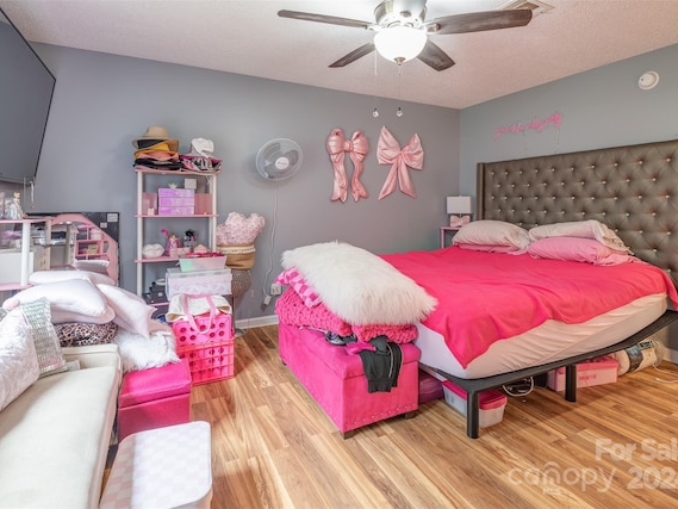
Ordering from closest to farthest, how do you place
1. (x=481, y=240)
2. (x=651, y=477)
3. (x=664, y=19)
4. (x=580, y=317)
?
(x=651, y=477)
(x=580, y=317)
(x=664, y=19)
(x=481, y=240)

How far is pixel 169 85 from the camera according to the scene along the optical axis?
3.02m

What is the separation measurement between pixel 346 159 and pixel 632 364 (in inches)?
115

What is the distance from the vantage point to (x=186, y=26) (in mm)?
2410

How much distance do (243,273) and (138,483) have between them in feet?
7.01

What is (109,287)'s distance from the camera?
1.86 meters

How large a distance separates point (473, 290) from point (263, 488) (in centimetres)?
133

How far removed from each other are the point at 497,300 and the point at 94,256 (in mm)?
2889

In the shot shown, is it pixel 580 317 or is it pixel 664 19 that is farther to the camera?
pixel 664 19

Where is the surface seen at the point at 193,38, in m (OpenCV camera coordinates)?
(-1.03, -1.53, 2.57)

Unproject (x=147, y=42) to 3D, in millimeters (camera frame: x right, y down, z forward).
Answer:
(-1396, -1543, 2633)

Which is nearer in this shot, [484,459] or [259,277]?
[484,459]

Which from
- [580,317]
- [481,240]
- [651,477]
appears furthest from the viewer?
[481,240]

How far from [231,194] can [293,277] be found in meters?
1.37

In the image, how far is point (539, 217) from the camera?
352 cm

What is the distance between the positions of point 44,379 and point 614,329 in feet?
9.37

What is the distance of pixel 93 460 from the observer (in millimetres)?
1010

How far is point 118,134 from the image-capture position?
9.45 feet

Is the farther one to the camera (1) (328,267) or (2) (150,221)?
(2) (150,221)

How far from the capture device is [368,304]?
1.69 metres

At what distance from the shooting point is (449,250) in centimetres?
354

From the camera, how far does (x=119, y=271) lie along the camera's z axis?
295 cm

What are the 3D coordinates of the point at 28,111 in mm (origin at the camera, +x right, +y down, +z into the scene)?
(-1863, -856, 2163)
